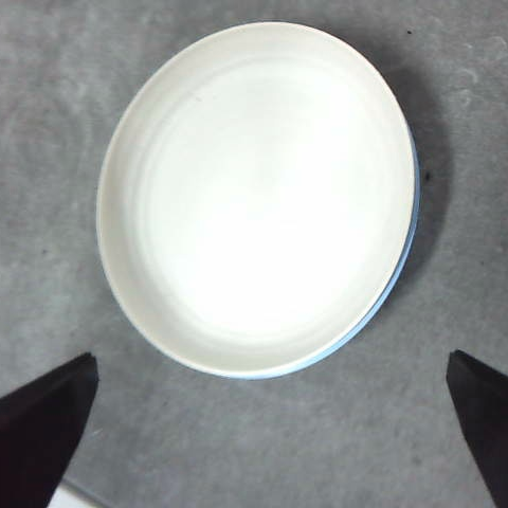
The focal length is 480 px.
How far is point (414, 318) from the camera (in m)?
0.26
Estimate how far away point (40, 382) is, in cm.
10.4
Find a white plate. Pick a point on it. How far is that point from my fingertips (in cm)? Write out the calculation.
Where the fingertips would meet: at (275, 367), depth ≈ 12.3 cm
White plate: at (257, 203), depth ≈ 30.2 cm
Forward = object depth − fingertip depth = 30.2 − 12.3 = 17.9 cm
Right of the fingertips ≈ -1.0 cm
Down from the fingertips ≈ -6.1 cm
Total distance = √(forward² + right² + down²) = √(17.9² + (-1.0)² + (-6.1)²) = 18.9 cm
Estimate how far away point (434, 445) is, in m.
0.24
